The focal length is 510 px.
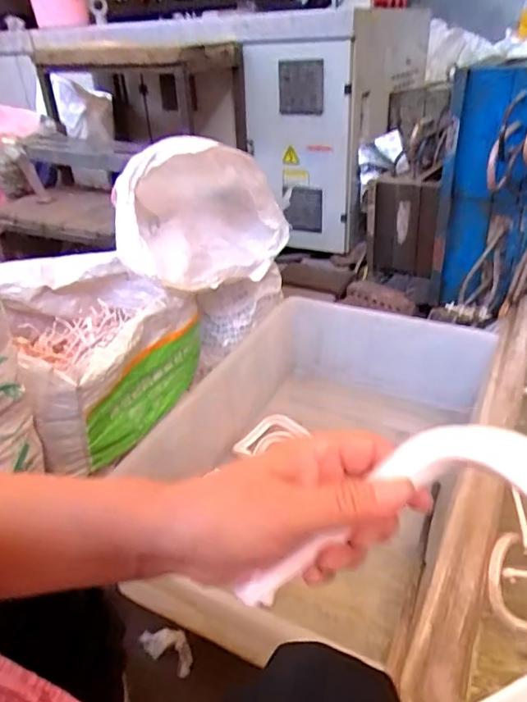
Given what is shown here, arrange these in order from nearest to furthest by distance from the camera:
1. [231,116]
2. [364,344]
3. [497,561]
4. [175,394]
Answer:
1. [497,561]
2. [175,394]
3. [364,344]
4. [231,116]

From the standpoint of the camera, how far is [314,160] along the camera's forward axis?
178.2 cm

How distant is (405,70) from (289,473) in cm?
229.7

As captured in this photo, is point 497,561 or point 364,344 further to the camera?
point 364,344

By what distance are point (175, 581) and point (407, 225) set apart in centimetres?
139.1

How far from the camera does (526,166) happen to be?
1.194 m

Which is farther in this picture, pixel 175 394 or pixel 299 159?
pixel 299 159

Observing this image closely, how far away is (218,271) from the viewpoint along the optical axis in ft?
3.602

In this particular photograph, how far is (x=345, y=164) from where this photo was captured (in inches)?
68.36

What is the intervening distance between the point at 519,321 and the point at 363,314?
1.253 feet

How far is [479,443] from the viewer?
24.2 cm

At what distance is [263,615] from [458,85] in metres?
1.396

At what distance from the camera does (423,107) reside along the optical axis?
187.3cm

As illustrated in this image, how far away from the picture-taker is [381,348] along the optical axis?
4.623 ft

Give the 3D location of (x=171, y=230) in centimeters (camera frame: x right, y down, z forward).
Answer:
(-20.0, -26.3, 111.6)

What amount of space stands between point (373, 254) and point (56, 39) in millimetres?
1505

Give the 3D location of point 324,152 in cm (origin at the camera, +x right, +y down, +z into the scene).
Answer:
(21.0, -68.1, 175.7)

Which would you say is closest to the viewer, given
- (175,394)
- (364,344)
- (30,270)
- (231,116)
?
(175,394)

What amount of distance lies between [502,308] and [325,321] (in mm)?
462

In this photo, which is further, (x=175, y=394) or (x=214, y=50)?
(x=214, y=50)

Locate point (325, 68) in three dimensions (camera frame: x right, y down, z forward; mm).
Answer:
(189, -863, 1561)

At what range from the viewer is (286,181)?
185.1cm

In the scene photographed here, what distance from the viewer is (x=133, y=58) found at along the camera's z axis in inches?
55.98
